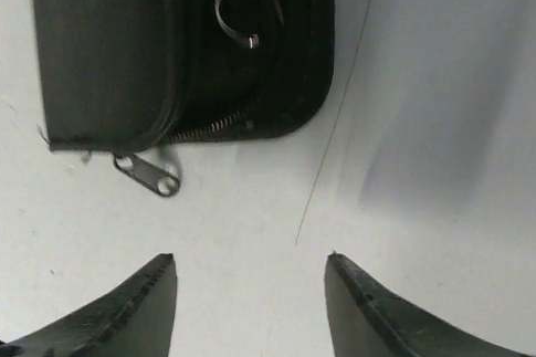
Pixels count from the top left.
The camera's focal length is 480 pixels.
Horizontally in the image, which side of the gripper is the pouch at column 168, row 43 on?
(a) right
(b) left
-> b
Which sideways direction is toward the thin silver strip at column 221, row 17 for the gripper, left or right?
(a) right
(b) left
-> b
